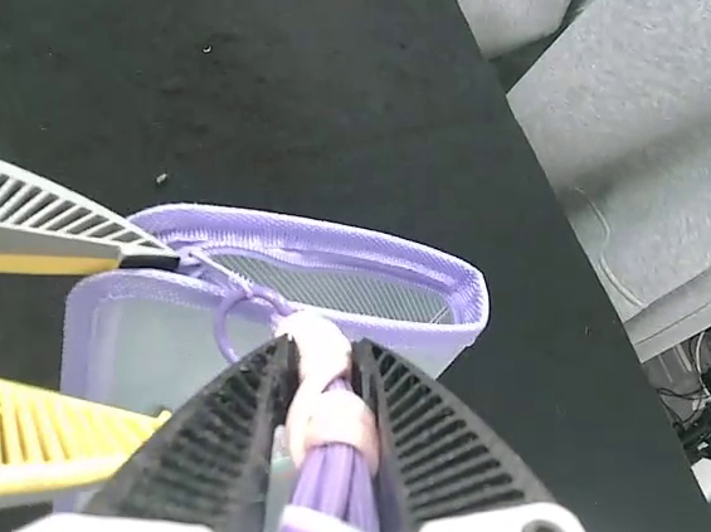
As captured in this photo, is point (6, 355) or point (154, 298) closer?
point (154, 298)

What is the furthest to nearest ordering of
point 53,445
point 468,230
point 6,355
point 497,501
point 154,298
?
point 468,230 > point 6,355 > point 154,298 > point 53,445 > point 497,501

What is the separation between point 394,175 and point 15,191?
0.248 metres

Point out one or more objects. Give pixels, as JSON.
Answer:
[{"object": "purple ring", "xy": [242, 325]}]

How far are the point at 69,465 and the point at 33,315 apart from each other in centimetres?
17.8

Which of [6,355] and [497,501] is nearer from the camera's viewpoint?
[497,501]

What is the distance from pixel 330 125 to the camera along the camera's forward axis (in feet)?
1.182

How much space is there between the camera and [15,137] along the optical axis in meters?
0.291

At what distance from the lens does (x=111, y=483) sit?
0.087 meters

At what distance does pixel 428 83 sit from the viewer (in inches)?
15.69

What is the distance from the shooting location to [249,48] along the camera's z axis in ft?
1.162

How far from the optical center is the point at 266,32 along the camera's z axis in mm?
362

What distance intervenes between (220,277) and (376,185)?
202 millimetres

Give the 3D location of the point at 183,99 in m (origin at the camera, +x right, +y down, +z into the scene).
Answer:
(-0.097, -0.094, 0.329)

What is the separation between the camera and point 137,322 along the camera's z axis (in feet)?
0.593

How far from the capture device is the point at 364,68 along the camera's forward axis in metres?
0.382

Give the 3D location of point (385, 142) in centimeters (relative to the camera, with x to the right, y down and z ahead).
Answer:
(2.0, -8.1, 37.2)

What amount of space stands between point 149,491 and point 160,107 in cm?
27.6
